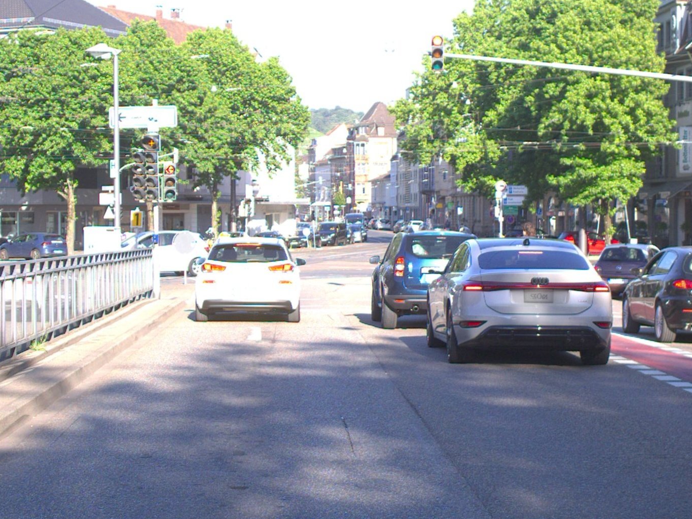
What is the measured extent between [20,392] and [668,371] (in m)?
8.02

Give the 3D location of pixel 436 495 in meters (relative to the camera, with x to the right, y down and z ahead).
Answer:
(0.53, 1.39, 10.30)

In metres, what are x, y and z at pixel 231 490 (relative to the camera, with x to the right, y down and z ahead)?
(-0.68, 1.36, 10.30)

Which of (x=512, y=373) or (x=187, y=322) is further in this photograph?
(x=187, y=322)

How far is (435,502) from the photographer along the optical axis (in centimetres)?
1011

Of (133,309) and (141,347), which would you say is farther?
(133,309)

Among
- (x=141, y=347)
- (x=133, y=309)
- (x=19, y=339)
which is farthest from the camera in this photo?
(x=133, y=309)

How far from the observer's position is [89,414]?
14.4 m

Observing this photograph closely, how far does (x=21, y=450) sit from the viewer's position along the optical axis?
1206 centimetres

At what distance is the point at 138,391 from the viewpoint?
16510 mm

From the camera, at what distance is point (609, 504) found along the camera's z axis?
1014 centimetres

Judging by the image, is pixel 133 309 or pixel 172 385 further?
pixel 133 309

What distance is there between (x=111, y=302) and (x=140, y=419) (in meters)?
11.2

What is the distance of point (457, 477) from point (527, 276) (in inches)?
349

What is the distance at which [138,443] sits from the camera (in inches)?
493

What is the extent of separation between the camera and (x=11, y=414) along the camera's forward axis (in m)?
13.3

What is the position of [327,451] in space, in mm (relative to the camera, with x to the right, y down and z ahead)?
(-129, 1342, 12226)

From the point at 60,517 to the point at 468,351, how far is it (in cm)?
1147

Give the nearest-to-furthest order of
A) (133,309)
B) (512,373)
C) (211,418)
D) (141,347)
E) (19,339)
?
(211,418)
(19,339)
(512,373)
(141,347)
(133,309)

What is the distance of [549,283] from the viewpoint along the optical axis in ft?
64.6

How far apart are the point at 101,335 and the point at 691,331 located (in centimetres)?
856

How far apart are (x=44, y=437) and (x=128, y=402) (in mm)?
2557

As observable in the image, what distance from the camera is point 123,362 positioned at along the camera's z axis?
785 inches
